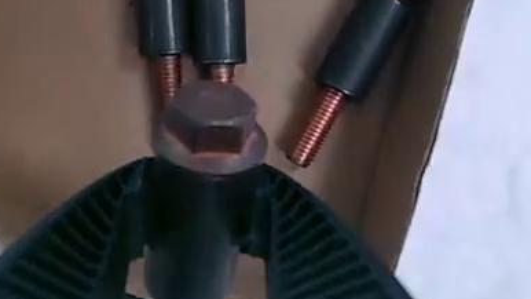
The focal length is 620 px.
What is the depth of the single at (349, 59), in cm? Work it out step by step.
True size ≈ 1.7 cm
Endpoints: (329, 49), (377, 73)
Size in the image = √((377 − 329)² + (73 − 49)²) = 54 px
Distance from the camera = focal length × true size ÷ size in the image = 620 × 1.7 ÷ 54 = 19.5 cm
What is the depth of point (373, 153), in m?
0.21
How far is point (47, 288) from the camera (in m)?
0.09
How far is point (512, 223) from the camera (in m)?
0.21
